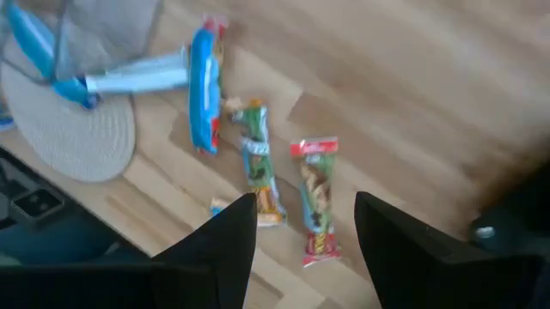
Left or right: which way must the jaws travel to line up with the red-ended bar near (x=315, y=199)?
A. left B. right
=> B
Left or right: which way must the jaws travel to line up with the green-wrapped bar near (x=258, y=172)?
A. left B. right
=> A
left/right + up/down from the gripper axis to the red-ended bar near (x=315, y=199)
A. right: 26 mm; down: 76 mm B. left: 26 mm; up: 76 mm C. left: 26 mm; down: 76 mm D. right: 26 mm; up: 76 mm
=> A
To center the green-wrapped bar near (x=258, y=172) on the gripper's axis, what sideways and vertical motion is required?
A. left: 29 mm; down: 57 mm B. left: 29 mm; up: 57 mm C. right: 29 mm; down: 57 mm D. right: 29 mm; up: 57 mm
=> A
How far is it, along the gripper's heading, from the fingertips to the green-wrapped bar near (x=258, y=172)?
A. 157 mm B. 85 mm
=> A
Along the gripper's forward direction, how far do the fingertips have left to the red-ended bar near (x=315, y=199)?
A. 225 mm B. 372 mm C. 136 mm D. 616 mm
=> C
